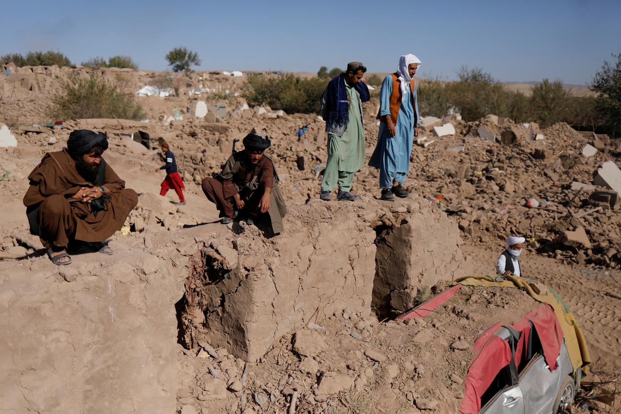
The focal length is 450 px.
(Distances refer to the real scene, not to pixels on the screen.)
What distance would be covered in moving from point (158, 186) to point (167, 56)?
34116 millimetres

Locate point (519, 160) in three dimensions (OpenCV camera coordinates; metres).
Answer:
(6.10, -1.36, 13.23)

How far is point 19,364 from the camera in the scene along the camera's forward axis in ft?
7.61

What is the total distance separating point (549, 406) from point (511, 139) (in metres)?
12.2

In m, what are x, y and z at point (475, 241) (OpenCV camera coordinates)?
(3.40, 0.72, 9.36)

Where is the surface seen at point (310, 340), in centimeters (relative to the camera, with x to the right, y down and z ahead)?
(0, 103, 349)

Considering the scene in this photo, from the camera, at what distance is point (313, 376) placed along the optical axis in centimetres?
317

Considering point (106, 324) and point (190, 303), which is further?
point (190, 303)

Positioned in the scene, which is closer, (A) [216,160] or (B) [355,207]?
(B) [355,207]

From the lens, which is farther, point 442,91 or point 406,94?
point 442,91

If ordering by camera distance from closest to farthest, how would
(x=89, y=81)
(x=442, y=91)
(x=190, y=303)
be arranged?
(x=190, y=303) → (x=89, y=81) → (x=442, y=91)

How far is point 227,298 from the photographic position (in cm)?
339

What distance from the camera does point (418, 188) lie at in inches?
459

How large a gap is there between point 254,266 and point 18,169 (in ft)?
25.5

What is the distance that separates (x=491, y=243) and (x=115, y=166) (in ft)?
28.1

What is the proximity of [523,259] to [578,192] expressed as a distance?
3.51 metres

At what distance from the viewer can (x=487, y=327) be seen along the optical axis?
3725 millimetres

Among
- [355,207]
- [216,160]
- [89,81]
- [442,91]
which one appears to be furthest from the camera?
[442,91]

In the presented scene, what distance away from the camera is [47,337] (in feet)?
7.88

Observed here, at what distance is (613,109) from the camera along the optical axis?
2144 cm

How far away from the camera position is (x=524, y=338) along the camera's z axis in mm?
3633

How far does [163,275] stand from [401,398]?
1.80 m

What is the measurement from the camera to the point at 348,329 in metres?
3.87
